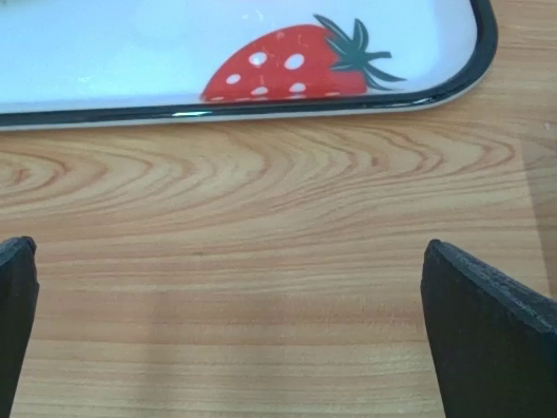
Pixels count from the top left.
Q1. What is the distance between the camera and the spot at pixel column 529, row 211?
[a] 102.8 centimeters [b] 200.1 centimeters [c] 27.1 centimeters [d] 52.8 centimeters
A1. c

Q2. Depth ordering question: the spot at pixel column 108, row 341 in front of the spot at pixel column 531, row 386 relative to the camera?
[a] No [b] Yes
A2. a

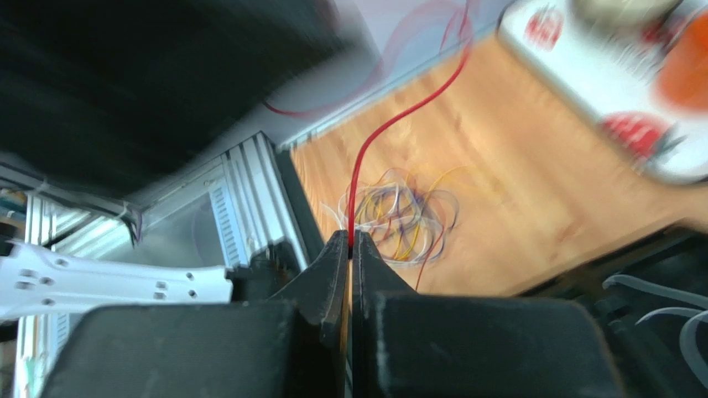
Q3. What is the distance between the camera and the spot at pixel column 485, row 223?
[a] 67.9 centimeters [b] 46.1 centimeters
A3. b

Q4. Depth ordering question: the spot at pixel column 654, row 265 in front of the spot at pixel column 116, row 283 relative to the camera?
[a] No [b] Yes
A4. a

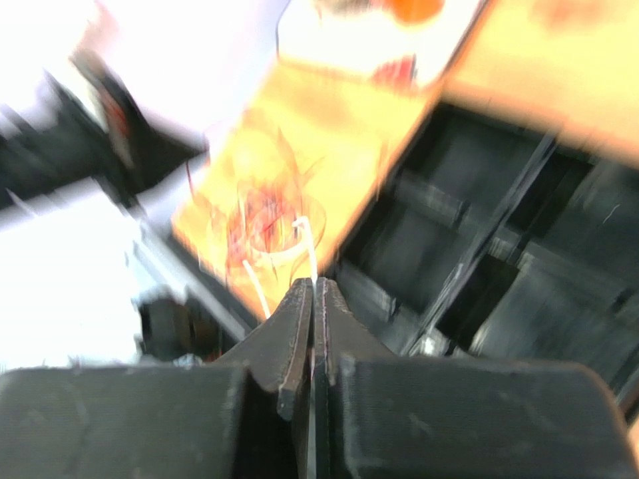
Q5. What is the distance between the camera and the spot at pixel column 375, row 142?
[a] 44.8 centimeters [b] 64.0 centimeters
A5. b

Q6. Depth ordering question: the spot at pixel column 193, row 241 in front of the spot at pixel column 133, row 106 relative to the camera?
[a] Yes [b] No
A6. b

